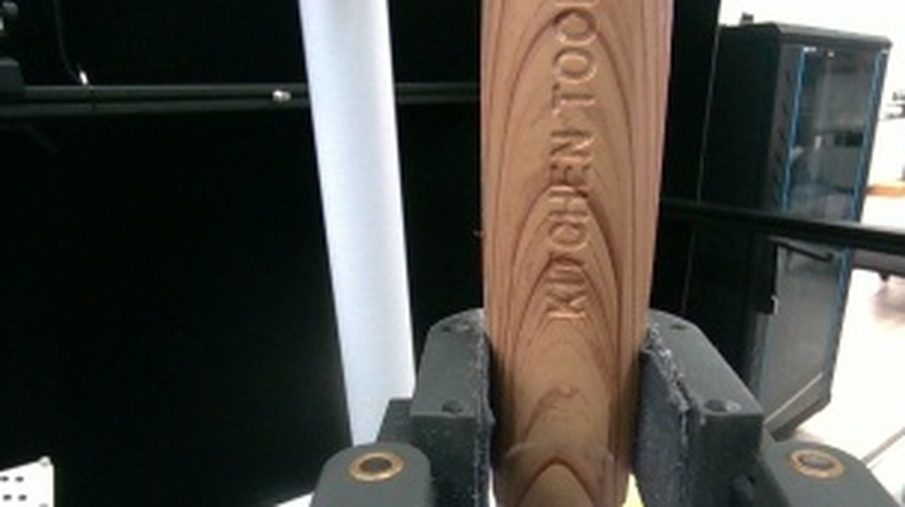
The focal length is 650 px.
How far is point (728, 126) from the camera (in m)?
1.414
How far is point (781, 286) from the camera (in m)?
1.653
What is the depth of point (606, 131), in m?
0.082
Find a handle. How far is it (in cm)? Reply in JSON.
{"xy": [577, 42], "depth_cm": 7.9}
